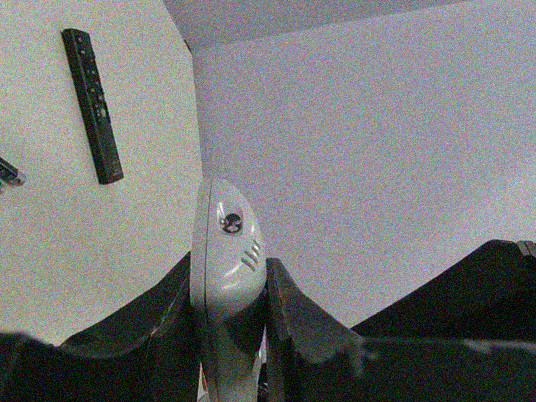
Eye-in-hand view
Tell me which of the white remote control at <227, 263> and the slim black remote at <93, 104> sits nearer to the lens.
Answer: The white remote control, by the look of it.
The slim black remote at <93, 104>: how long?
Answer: About 15.0 centimeters.
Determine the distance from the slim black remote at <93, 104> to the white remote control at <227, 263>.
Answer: The distance is about 34.9 centimeters.
